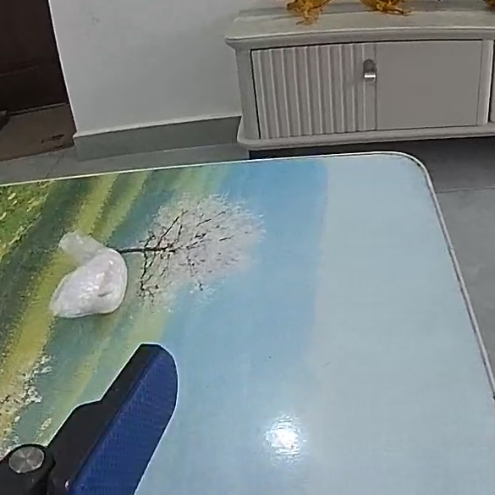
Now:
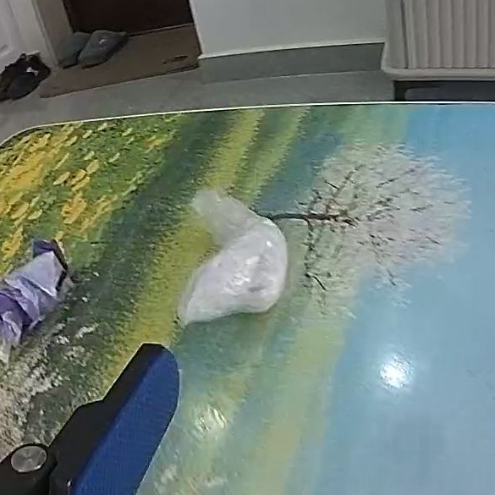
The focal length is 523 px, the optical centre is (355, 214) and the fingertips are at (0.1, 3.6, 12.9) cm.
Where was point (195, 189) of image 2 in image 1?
[62, 234]
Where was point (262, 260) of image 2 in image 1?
[108, 274]
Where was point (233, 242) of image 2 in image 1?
[86, 262]
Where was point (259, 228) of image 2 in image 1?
[105, 253]
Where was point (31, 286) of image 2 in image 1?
out of view
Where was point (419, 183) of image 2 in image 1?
[227, 220]
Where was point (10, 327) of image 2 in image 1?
out of view
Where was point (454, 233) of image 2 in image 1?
[248, 253]
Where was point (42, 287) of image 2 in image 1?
out of view
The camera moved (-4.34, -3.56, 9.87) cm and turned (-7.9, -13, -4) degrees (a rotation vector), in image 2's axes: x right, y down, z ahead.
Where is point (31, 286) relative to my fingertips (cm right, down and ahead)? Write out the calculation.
In image 1: out of view, so can't triangulate
Depth by eye ≈ 24.5 cm
Right of the camera ≈ -17.7 cm
Down from the camera ≈ 3.9 cm
From the fingertips = (right, down, depth) - fingertips = (-17.7, 3.9, 24.5) - (0.1, 3.6, 12.9) = (-17.8, 0.3, 11.6) cm
Between the fingers? no
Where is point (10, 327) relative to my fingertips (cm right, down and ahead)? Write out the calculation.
In image 1: out of view, so can't triangulate
Depth by eye ≈ 23.4 cm
Right of the camera ≈ -18.7 cm
Down from the camera ≈ 6.2 cm
From the fingertips = (right, down, depth) - fingertips = (-18.7, 6.2, 23.4) - (0.1, 3.6, 12.9) = (-18.8, 2.6, 10.5) cm
Between the fingers? no
